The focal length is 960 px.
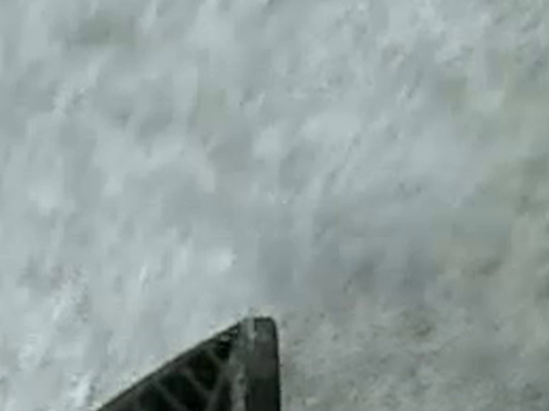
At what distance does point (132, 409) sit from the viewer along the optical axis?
110 mm

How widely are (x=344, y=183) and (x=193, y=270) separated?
2.5 cm

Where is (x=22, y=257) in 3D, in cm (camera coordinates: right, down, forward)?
(-3.5, 0.7, 13.6)

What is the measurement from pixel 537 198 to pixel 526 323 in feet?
0.064

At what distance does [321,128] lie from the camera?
0.447 ft

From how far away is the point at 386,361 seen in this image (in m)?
0.145

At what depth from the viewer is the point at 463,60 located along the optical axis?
0.136m

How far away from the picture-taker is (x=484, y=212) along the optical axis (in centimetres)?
14.1

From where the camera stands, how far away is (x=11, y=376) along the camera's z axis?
139mm

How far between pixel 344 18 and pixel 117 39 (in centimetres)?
3.1

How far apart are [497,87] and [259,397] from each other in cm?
5.5

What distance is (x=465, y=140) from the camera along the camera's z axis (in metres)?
0.139

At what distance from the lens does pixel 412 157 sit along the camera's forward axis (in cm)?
13.9

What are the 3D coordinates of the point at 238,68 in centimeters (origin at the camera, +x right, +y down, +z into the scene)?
(-0.5, -1.9, 13.3)

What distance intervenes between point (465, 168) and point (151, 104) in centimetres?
4.6

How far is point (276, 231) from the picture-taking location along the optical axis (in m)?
0.139

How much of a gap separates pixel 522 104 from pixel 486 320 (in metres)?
0.033

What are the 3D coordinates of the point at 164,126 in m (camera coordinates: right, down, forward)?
(-0.015, -0.011, 0.134)
